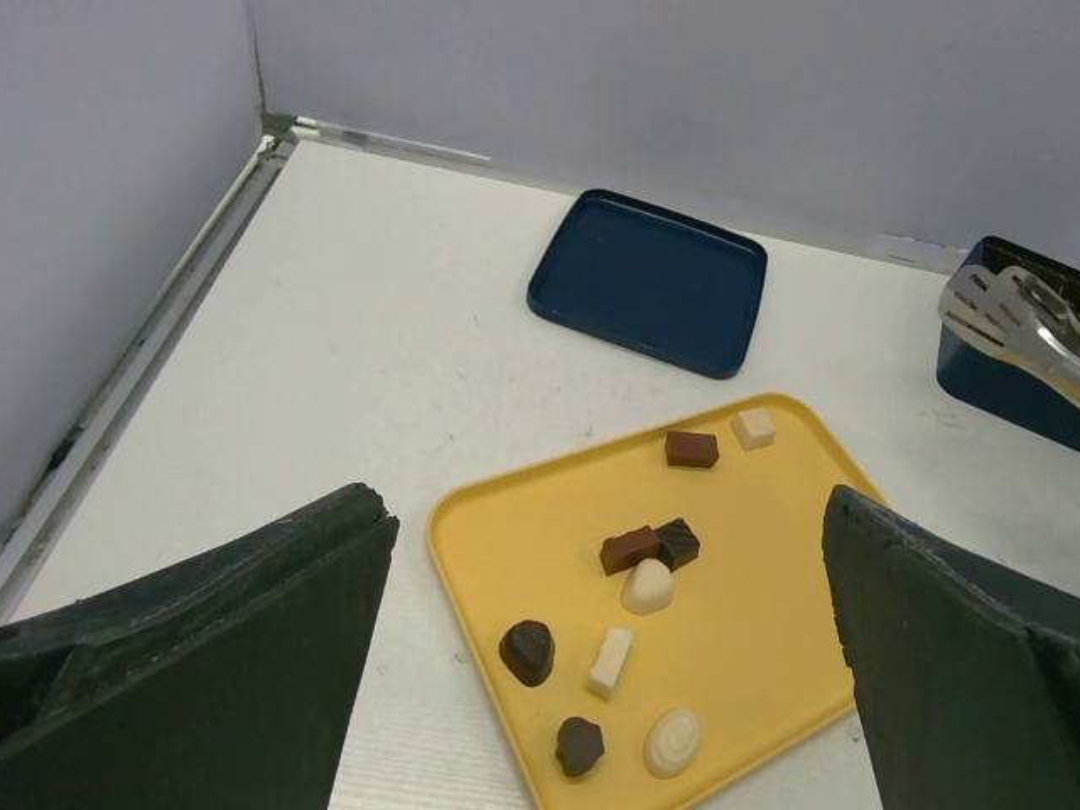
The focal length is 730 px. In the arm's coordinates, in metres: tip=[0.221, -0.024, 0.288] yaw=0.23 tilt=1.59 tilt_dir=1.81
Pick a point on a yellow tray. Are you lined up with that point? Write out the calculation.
Yellow tray: at (734, 657)
Spot straight below the gripper: (487, 808)
Offset right in the image ≈ 0.135 m
Offset up in the image ≈ 0.090 m
Image right, in the arm's axes = (cos(yaw), sin(yaw)) = (cos(0.23), sin(0.23)) = (0.974, 0.228)
Image up, in the arm's axes = (-sin(yaw), cos(yaw)) = (-0.228, 0.974)
Move = offset right * image right + offset up * image up = 0.135 * (0.974, 0.228) + 0.090 * (-0.228, 0.974) = (0.111, 0.118) m
Goal = tip + move = (0.221, -0.024) + (0.111, 0.118) = (0.332, 0.094) m
Distance to move = sqrt(0.111^2 + 0.118^2) = 0.162 m
Lined up (within 0.02 m)? 0.162 >= 0.02, so no
